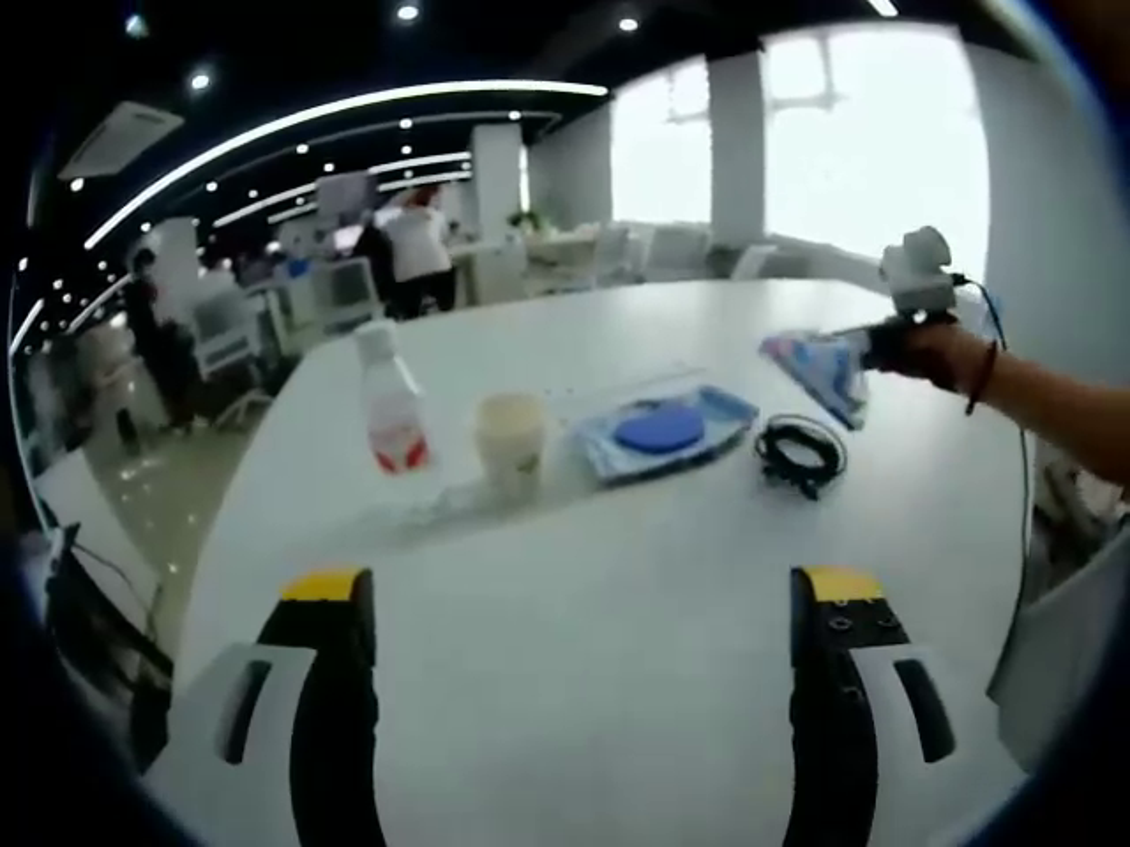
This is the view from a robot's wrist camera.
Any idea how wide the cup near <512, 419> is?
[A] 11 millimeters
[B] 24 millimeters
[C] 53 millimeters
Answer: C
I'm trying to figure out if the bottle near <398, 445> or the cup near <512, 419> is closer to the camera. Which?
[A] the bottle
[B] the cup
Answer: A
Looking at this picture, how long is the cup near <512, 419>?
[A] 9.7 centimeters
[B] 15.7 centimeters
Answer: A
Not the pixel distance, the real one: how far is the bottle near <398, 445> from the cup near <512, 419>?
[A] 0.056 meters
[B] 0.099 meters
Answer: B
